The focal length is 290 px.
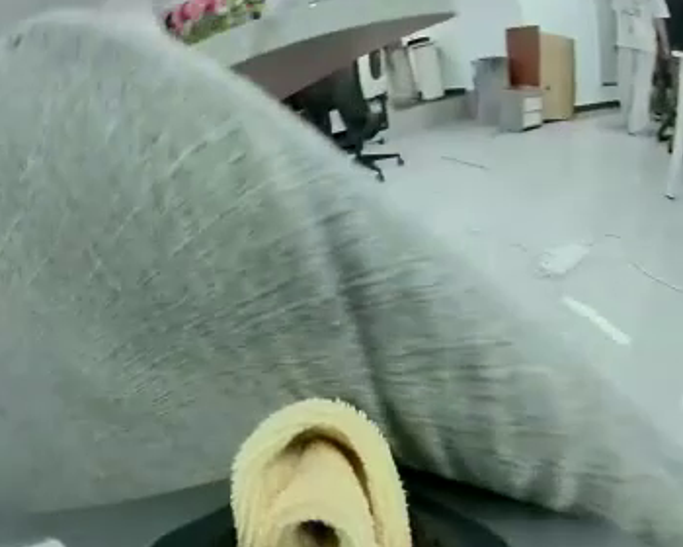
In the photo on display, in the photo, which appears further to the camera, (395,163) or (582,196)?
(395,163)

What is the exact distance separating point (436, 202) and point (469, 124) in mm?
2247

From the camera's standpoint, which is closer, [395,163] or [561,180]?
[561,180]

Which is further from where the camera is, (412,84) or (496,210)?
(412,84)

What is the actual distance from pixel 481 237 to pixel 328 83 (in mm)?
1379

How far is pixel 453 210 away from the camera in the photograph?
5.108 feet

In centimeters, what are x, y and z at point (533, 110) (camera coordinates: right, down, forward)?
(180.3, -160.8, 240.2)

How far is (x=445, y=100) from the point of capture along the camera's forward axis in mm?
3400

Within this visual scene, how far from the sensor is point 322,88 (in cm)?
182.3

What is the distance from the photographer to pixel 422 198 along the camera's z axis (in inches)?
70.17

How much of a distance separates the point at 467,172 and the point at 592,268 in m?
1.238

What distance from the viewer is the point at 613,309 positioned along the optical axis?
0.743 m

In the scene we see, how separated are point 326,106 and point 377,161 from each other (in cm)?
89.6

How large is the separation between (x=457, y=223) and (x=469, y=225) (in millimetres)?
64

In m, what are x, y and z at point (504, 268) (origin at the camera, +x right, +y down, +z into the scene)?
(0.617, -0.032, 1.041)

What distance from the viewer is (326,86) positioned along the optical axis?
5.945ft

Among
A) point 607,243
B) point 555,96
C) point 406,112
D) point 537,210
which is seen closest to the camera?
point 607,243

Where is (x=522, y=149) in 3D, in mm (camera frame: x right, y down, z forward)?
(1433, -1033, 2118)

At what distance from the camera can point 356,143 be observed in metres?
2.129

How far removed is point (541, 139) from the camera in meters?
2.223

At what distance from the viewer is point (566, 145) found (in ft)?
6.618

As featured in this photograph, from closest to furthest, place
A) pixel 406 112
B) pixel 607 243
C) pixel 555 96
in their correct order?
1. pixel 607 243
2. pixel 555 96
3. pixel 406 112

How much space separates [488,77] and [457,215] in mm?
2247
